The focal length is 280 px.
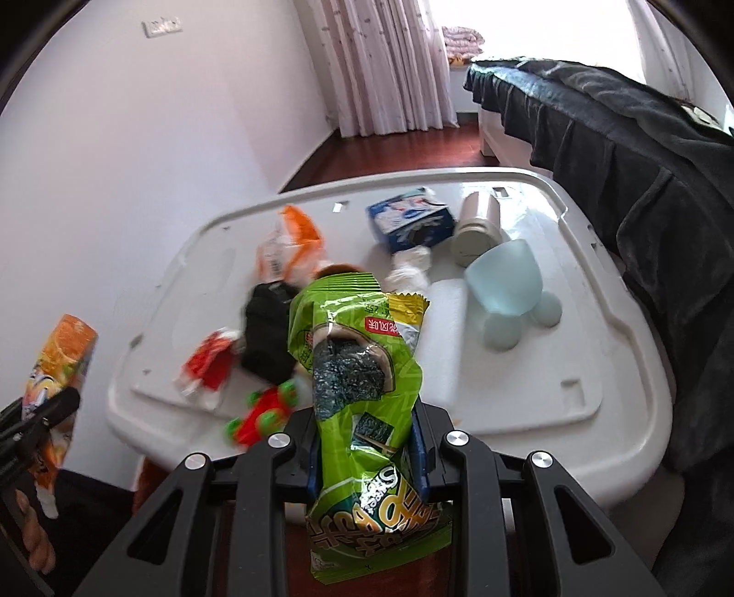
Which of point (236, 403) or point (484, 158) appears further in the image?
point (484, 158)

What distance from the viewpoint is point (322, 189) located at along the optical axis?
0.423 meters

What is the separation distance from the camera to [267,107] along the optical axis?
0.956 metres

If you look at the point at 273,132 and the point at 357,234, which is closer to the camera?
the point at 357,234

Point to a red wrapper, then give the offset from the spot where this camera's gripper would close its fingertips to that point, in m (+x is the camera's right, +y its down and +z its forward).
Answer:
(207, 368), offset (-0.143, 0.006, 0.085)

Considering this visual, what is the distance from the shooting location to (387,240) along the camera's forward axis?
0.263m

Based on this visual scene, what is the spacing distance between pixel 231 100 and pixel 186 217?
532 millimetres

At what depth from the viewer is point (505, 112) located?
20.64 inches

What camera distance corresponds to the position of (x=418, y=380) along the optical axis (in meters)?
0.094

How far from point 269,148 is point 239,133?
212mm

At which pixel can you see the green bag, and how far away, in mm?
[358,368], 91 mm

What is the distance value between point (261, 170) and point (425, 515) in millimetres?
1245

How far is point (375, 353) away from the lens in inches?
3.71

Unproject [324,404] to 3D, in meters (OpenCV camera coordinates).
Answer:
(-0.014, 0.026, 0.084)

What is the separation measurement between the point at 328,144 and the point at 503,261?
180.7 cm

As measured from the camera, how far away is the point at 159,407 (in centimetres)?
23.8

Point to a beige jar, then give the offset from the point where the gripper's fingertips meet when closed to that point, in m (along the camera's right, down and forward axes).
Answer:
(477, 230), offset (0.094, -0.115, 0.099)

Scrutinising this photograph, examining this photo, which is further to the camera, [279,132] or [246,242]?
[279,132]

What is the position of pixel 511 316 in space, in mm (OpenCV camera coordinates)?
(111, -2, 203)

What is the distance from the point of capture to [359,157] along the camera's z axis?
1462 millimetres

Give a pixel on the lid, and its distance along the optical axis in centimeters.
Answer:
(505, 391), 18.2 centimeters

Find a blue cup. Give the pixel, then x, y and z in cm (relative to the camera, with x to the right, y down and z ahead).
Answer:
[505,280], at (10.3, -2.9, 19.6)

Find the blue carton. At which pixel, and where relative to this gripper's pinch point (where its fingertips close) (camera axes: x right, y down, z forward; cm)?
[408,221], offset (3.6, -12.9, 12.7)
